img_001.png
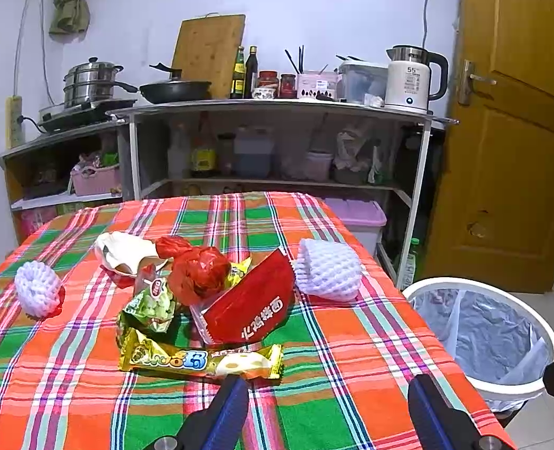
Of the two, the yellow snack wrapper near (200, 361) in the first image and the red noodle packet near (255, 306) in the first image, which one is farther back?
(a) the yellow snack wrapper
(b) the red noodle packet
(b)

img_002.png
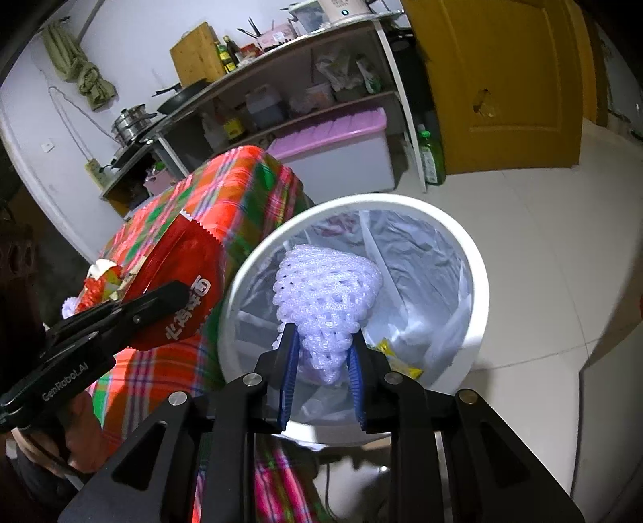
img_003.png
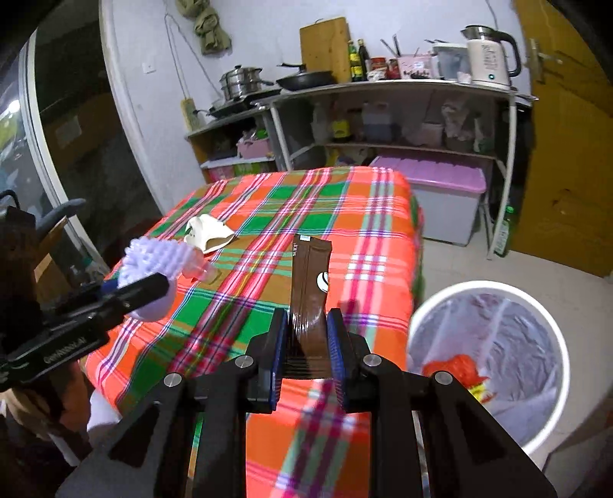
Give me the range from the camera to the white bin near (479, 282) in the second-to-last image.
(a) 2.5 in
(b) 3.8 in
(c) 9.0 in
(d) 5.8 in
(d)

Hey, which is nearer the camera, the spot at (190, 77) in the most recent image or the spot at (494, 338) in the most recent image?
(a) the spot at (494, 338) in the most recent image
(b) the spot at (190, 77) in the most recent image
(a)

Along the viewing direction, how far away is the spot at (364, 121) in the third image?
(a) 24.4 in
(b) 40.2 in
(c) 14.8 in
(b)

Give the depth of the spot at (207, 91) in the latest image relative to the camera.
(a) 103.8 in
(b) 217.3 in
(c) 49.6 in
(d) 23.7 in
(c)

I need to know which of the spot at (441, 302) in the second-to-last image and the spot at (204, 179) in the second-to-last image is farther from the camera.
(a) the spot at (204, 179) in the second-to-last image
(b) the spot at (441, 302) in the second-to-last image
(a)

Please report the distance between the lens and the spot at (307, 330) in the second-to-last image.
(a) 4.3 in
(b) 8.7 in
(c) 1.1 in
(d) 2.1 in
(a)

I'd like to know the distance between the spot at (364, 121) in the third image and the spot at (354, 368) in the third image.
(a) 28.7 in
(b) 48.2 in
(b)

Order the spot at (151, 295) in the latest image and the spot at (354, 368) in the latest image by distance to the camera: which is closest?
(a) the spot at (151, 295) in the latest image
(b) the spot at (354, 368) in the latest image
(b)

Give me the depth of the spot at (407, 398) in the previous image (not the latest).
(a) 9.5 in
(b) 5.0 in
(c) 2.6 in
(c)

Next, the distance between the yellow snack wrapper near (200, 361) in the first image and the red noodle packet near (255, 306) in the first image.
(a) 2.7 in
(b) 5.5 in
(a)

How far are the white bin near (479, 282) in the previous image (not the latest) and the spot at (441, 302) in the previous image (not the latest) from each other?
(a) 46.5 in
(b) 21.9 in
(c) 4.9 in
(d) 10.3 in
(c)

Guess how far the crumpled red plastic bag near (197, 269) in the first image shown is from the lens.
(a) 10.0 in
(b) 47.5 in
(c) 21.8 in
(a)

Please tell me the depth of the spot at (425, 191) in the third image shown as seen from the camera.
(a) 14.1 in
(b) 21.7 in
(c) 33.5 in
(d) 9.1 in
(c)

